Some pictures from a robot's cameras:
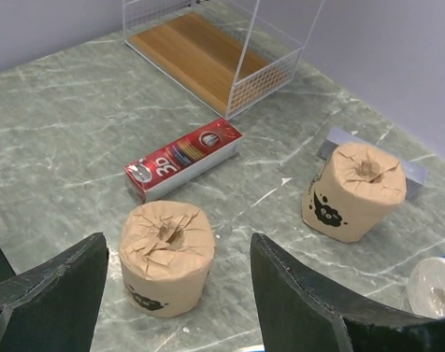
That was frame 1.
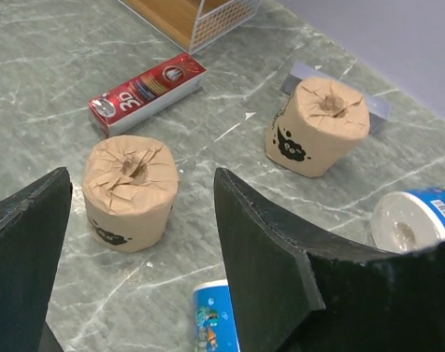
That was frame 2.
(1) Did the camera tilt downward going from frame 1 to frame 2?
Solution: yes
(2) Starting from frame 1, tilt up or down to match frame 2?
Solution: down
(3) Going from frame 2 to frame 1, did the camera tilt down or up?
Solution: up
